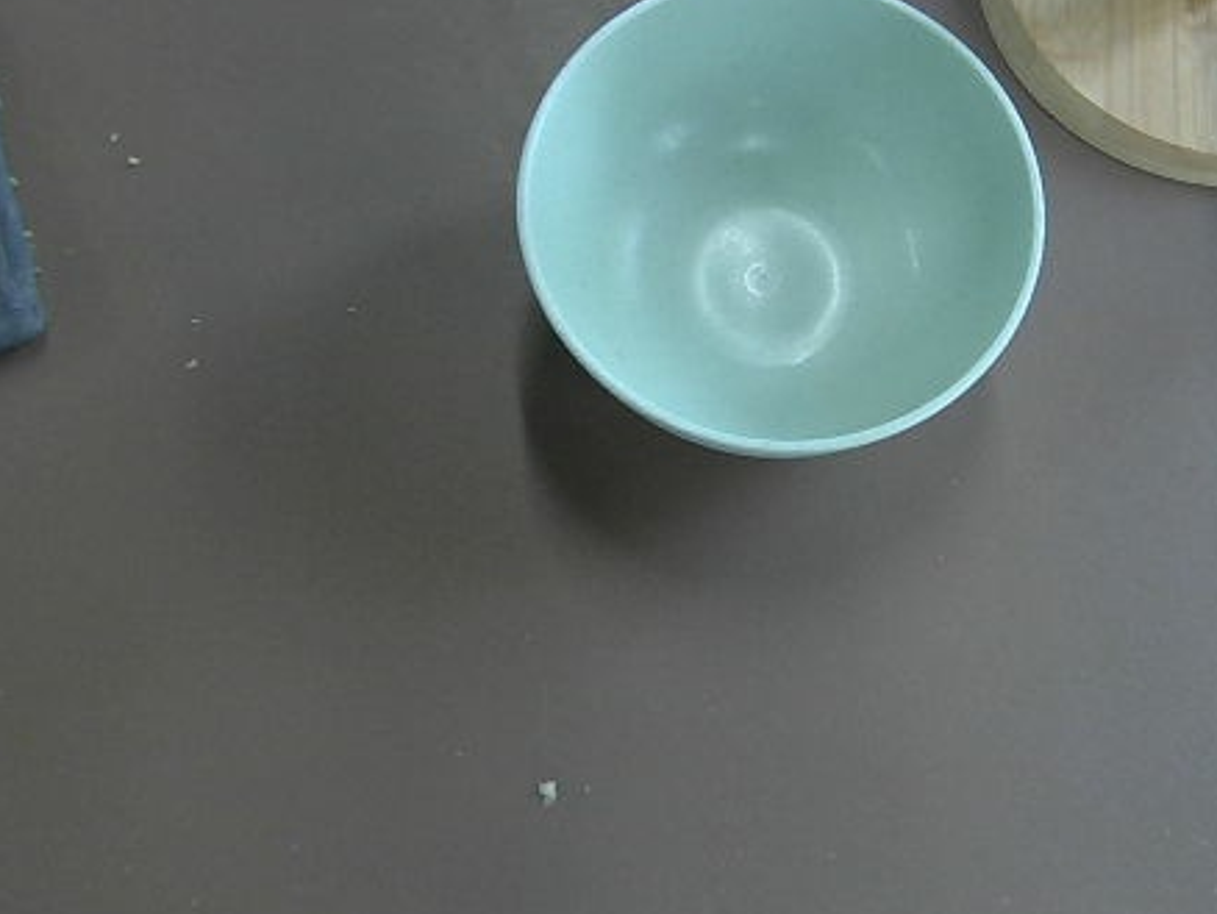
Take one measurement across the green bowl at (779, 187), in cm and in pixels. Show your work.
Real size ≈ 13.2 cm
Edges: (599, 31), (960, 392)
Size in the image = sqrt((960 - 599)^2 + (392 - 31)^2) = 511 px
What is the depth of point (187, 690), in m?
0.341
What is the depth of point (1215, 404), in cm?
37.6
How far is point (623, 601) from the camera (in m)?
0.352
